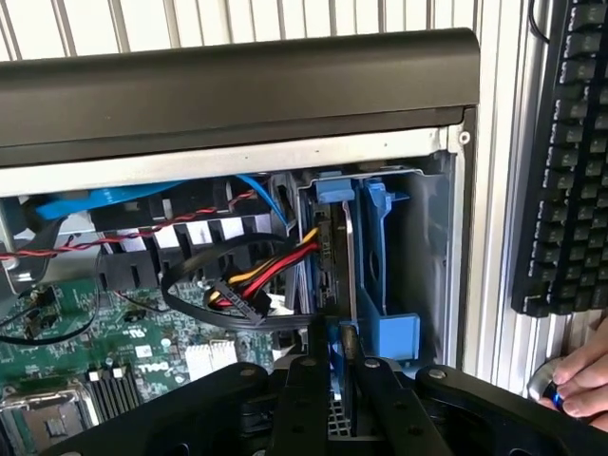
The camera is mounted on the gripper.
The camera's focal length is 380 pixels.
(1) Find how much deeper the disk at (334, 285) is than the spot at pixel (245, 312) in this image. Measure in millimeters. Tell me briefly.
Solution: 41 mm.
(2) Which one is closer up, the spot at pixel (123, 128) or the spot at pixel (486, 190)? Tell me briefly.
Solution: Going with the spot at pixel (123, 128).
(3) Judge whether the spot at pixel (589, 137) lies more than 700 mm away from the camera.
Solution: no
(4) How far does the camera sit from the spot at pixel (543, 325) (millimeters)? Tell me briefly.
Solution: 403 mm from the camera.
(5) Compute the depth of the spot at pixel (37, 118) in camera coordinates. Measure in millimeters. Tell me briefly.
Solution: Around 138 mm.
